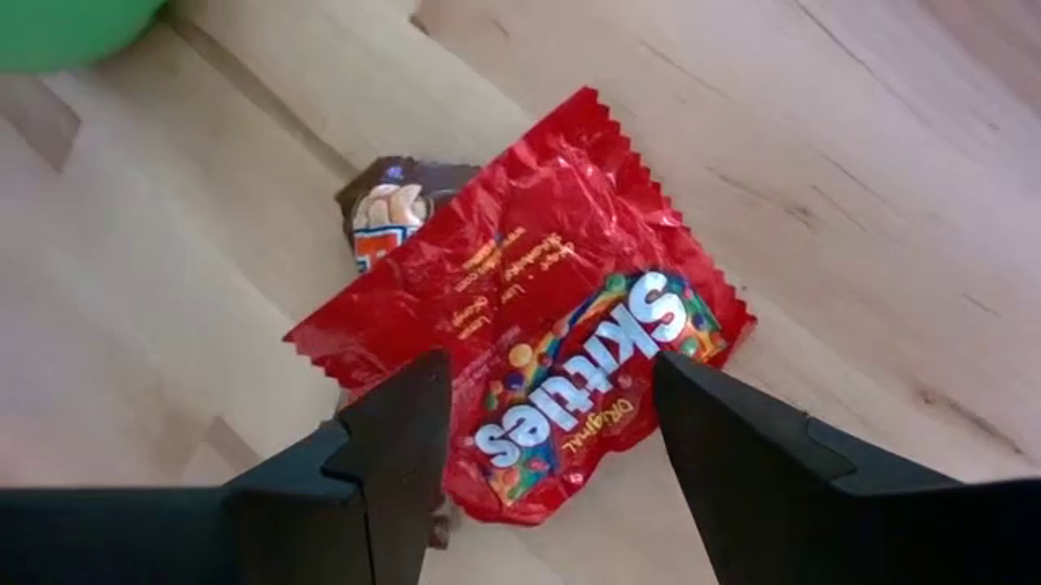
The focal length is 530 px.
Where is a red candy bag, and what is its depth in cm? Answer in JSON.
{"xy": [555, 278], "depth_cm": 11.4}
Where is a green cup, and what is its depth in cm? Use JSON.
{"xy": [59, 33], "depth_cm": 13.1}
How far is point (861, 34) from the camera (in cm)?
10.4
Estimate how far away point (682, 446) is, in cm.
9.3
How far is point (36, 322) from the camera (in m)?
0.192
